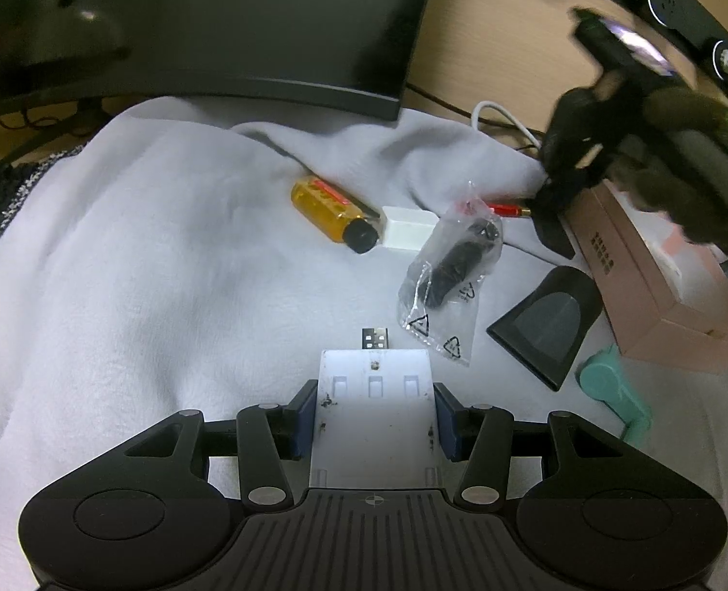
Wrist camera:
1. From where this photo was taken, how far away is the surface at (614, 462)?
about 5.9 cm
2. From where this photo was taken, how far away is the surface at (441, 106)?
about 35.5 cm
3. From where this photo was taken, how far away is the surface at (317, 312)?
about 19.7 cm
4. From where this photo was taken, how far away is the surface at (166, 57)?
about 21.8 cm
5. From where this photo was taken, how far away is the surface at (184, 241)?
about 18.0 cm
